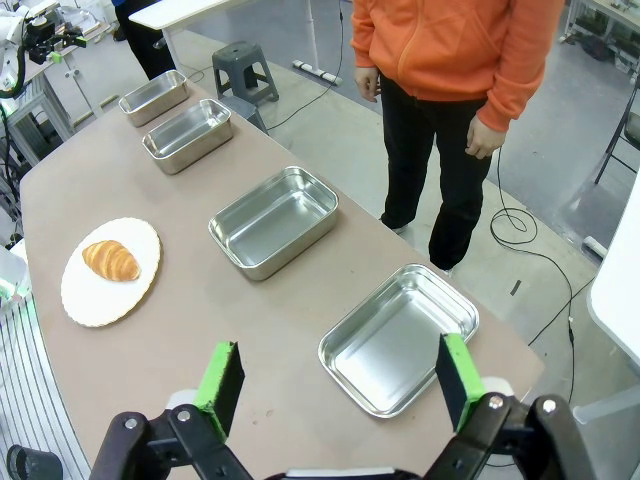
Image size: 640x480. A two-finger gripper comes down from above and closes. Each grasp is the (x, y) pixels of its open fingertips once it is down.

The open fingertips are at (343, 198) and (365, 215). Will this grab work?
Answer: No

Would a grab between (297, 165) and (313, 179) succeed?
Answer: No

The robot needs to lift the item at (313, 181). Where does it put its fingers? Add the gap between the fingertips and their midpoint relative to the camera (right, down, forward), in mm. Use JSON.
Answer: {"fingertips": [[310, 221], [343, 234]], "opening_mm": 57, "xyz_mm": [10, -30, 544]}

